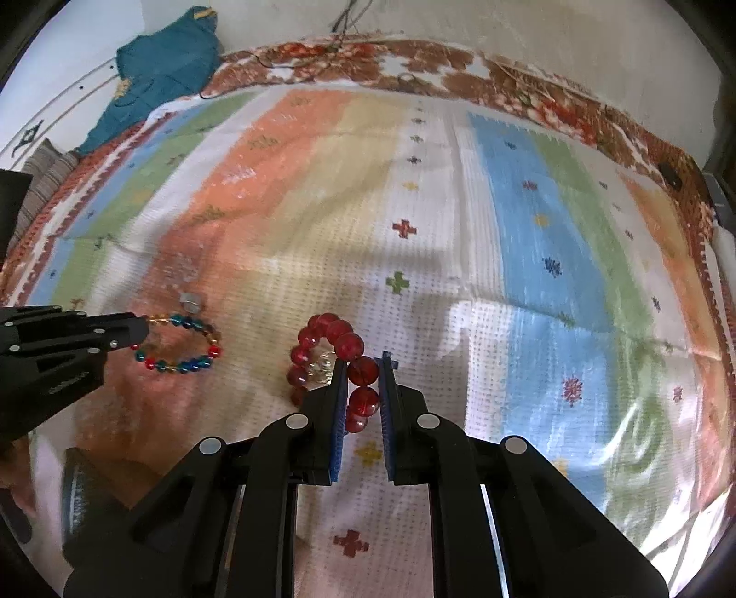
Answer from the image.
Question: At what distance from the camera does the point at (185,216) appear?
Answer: ~23.5 cm

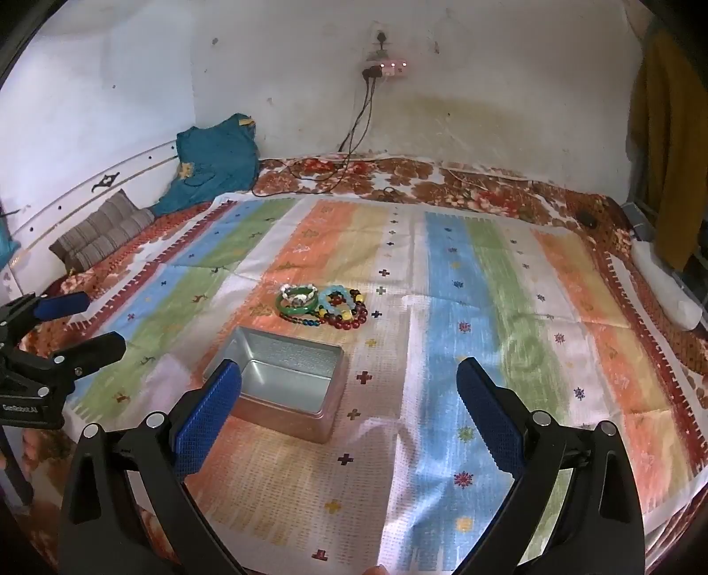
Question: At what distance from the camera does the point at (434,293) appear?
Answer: ~45.3 cm

